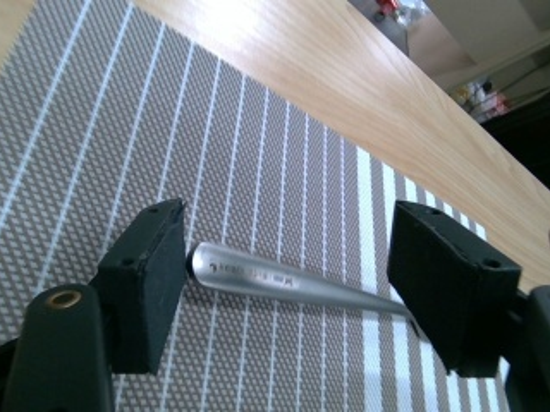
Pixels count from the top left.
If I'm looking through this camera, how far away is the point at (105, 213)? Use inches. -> 4.2 in.
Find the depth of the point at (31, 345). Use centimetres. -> 5.3 cm.
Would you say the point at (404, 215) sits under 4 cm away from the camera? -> No.
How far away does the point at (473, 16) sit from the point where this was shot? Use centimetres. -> 154.1 cm.
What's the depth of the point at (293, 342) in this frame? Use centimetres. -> 13.7 cm.
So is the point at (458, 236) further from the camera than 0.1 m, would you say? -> No.
